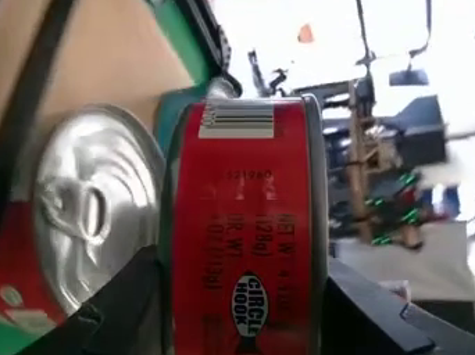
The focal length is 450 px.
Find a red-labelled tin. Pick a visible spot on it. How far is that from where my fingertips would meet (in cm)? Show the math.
Where the fingertips would meet: pixel (239, 271), depth ≈ 10.9 cm
Red-labelled tin: pixel (240, 255), depth ≈ 8.8 cm
Forward = object depth - fingertip depth = 8.8 - 10.9 = -2.1 cm
Right of the fingertips ≈ -0.2 cm
Down from the fingertips ≈ -0.7 cm
Distance = √(forward² + right² + down²) = √((-2.1)² + (-0.2)² + (-0.7)²) = 2.2 cm
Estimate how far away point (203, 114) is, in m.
0.103
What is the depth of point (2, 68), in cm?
16.9
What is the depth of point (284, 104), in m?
0.103
